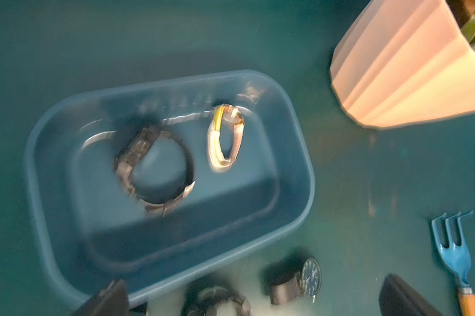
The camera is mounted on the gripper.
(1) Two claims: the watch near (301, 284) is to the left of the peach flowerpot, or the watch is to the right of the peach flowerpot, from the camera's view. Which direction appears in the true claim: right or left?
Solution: left
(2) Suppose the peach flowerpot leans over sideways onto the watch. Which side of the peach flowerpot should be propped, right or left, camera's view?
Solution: left
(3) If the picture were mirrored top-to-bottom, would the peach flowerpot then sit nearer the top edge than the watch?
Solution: no
